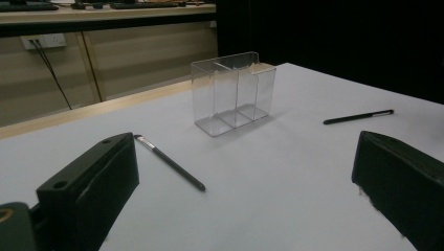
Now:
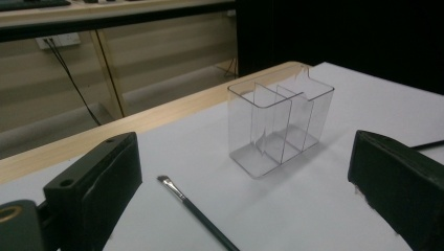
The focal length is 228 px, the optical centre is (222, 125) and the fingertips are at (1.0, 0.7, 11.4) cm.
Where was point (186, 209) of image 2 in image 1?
[154, 155]
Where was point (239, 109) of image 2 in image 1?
[200, 82]
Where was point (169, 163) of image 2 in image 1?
[143, 128]
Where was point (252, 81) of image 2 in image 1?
[211, 61]
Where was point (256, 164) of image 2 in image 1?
[214, 127]
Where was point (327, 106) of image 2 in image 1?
[271, 83]
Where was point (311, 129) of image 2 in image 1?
[260, 103]
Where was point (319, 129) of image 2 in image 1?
[267, 103]
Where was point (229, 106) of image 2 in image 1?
[192, 80]
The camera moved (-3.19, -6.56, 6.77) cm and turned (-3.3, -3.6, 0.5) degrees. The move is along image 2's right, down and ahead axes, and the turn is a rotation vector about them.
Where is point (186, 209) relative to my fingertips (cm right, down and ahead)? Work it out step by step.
In image 1: (154, 155)
Lens distortion: small
With the camera's turn undone = (154, 155) rotated by (3.3, 3.6, -0.5) degrees = (170, 142)
Parallax in y = 142 - 209 = -67 px
Pixels from centre = 142 - 125 = 17 px
Depth = (focal length * move down - pixels from centre * move ahead) / parallax = (228 * (-6.56) - 17 * 6.77) / (-67) = (-1495.68 - 115.09) / (-67) = -1610.77 / (-67) = 24.0 cm
Right of the camera = (x - centre x) * depth / focal length = (186 - 222) * 24.0 / 228 = -3.8 cm
Down from the camera = (y - centre y) * depth / focal length = (209 - 125) * 24.0 / 228 = 8.8 cm
Offset = (right, down, depth) - fingertips = (-3.8, 8.8, 24.0) - (1.0, 0.7, 11.4) = (-4.8, 8.1, 12.6) cm
Between the fingers? no
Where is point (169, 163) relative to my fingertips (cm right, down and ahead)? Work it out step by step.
In image 1: (143, 128)
Lens distortion: small
With the camera's turn undone = (143, 128) rotated by (3.3, 3.6, -0.5) degrees = (159, 116)
Parallax in y = 116 - 163 = -47 px
Pixels from centre = 116 - 125 = -9 px
Depth = (focal length * move down - pixels from centre * move ahead) / parallax = (228 * (-6.56) - (-9) * 6.77) / (-47) = (-1495.68 - (-60.93)) / (-47) = -1434.75 / (-47) = 30.5 cm
Right of the camera = (x - centre x) * depth / focal length = (169 - 222) * 30.5 / 228 = -7.1 cm
Down from the camera = (y - centre y) * depth / focal length = (163 - 125) * 30.5 / 228 = 5.1 cm
Offset = (right, down, depth) - fingertips = (-7.1, 5.1, 30.5) - (1.0, 0.7, 11.4) = (-8.1, 4.4, 19.1) cm
Between the fingers? no
